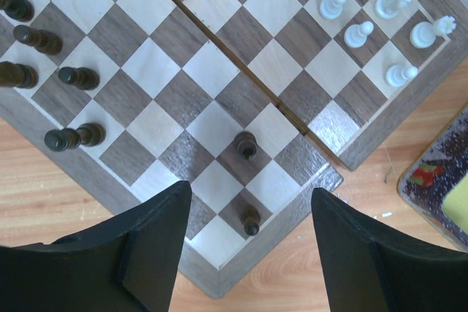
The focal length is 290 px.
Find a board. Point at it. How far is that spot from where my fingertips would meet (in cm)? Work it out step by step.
Where the fingertips would meet: at (250, 191), depth ≈ 14.9 cm
Board: at (174, 101), depth ≈ 20.5 cm
Ahead = object depth - fingertip depth = 20.5 - 14.9 = 5.6 cm
Right of the fingertips ≈ -5.4 cm
Down from the fingertips ≈ -5.7 cm
Total distance = √(ahead² + right² + down²) = √(5.6² + (-5.4)² + (-5.7)²) = 9.6 cm
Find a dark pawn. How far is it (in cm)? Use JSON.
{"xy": [40, 39], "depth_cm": 17.7}
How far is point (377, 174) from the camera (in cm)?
24.9
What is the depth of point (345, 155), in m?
0.22
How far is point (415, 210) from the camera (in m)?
0.25
